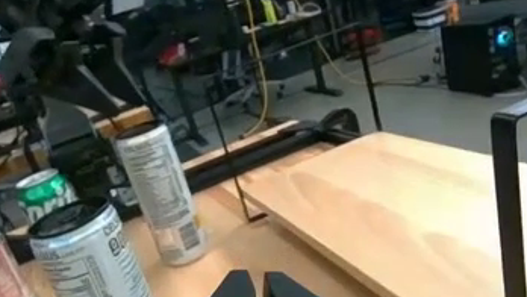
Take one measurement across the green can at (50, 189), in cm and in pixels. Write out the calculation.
True span: about 6.9 cm
Endpoints: (22, 204), (67, 180)
Apparent span = sqrt((67 - 22)^2 + (204 - 180)^2) = 51 px
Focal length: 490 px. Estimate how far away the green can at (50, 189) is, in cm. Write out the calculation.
Depth = focal length * true span / apparent span = 490 * 6.9 / 51 = 66.3 cm
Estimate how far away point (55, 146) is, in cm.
67.1
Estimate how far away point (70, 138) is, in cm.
67.7
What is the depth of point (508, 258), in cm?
20.1
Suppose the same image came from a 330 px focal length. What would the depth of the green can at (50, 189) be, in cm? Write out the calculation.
Depth = focal length * true span / apparent span = 330 * 6.9 / 51 = 44.6 cm
